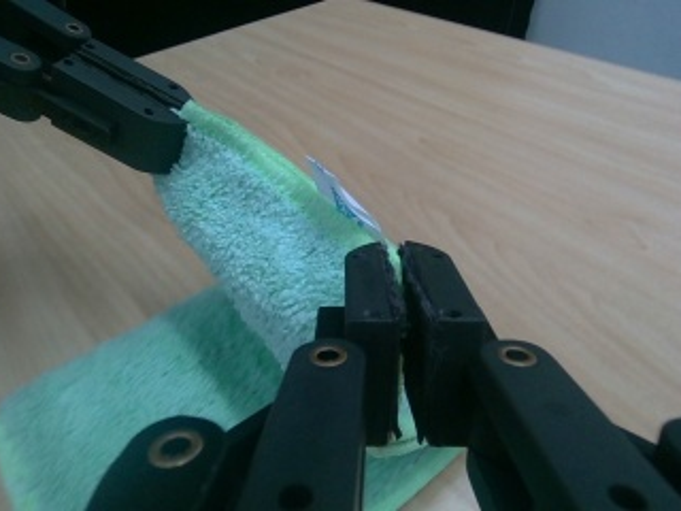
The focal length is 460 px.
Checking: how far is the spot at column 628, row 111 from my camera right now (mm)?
332
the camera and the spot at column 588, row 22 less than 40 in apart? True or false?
false
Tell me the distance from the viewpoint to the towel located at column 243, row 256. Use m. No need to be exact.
0.12
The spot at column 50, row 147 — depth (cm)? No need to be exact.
35
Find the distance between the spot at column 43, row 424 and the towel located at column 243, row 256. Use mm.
132
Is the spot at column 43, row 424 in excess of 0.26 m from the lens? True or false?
false
